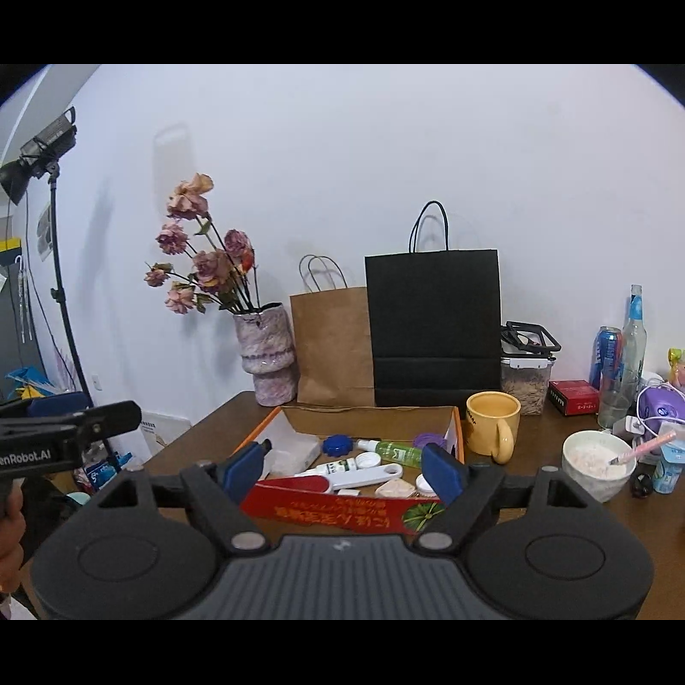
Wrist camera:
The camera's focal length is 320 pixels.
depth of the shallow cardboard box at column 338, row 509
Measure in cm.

36.3

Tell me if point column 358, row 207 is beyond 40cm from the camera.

yes

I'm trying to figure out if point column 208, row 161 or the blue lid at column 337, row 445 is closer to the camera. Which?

blue lid at column 337, row 445

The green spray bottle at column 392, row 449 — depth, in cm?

49.6

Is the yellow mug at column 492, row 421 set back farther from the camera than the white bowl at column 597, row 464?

yes

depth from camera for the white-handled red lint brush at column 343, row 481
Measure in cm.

44.7

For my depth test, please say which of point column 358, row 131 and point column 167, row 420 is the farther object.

point column 167, row 420

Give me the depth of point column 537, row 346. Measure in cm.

51.8

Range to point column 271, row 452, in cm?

51.7

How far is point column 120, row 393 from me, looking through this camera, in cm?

128.0

